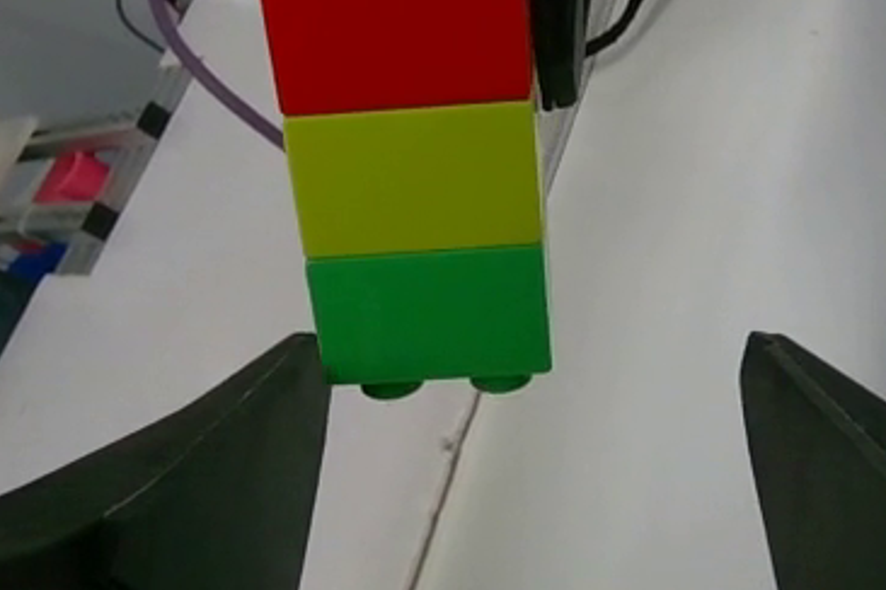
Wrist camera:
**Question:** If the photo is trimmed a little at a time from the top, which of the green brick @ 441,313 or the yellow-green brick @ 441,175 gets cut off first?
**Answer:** the yellow-green brick

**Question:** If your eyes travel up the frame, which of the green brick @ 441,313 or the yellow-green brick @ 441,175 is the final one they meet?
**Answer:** the yellow-green brick

